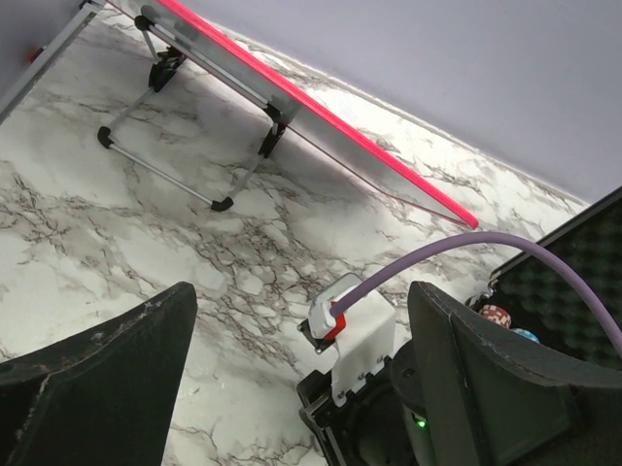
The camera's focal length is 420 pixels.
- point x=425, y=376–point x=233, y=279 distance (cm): 33.9
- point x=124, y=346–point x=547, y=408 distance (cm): 8.3
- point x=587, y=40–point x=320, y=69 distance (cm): 35.3
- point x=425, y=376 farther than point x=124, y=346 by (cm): 3.1
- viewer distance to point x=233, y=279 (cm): 44.4
